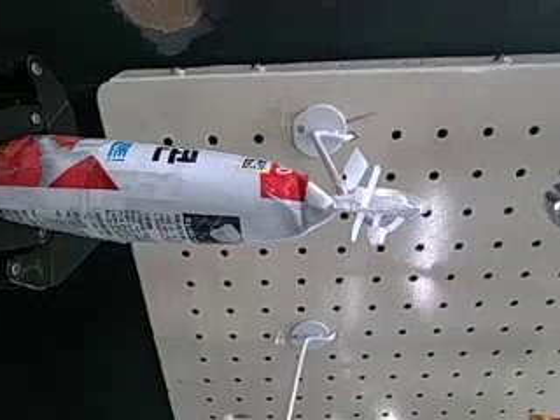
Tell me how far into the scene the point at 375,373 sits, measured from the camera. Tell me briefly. About 0.354 meters.
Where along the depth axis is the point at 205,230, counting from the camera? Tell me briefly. Close to 0.097 meters.
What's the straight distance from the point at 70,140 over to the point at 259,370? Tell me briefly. Straight line: 0.297 meters.
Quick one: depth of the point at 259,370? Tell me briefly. About 0.346 meters from the camera.
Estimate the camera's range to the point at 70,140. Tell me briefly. Its depth is about 0.104 meters.
